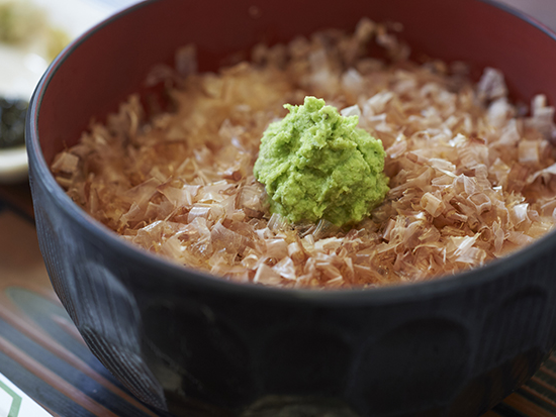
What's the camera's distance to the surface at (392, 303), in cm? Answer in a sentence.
Measured from the camera, the surface at (392, 303) is 12.8 centimetres away.
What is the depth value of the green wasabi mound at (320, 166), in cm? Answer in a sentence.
The camera depth at the green wasabi mound at (320, 166) is 16.6 centimetres.
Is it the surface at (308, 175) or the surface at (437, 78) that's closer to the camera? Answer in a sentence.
Comparing the surface at (308, 175) with the surface at (437, 78), the nearer to the camera is the surface at (308, 175).
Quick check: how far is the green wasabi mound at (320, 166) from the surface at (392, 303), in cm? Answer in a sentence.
The actual distance between the green wasabi mound at (320, 166) and the surface at (392, 303) is close to 4.4 centimetres.
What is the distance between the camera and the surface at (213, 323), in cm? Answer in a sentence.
The camera sees the surface at (213, 323) at a depth of 13.3 centimetres.
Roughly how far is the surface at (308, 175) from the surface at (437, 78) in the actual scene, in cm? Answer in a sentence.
distance from the surface at (308, 175) to the surface at (437, 78) is roughly 6.5 centimetres
